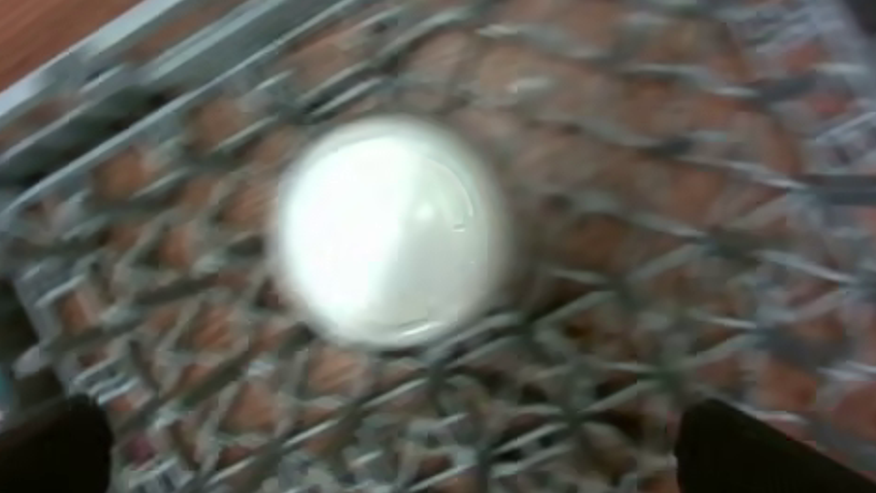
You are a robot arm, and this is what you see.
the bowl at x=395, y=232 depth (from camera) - 25 centimetres
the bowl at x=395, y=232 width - 10 centimetres
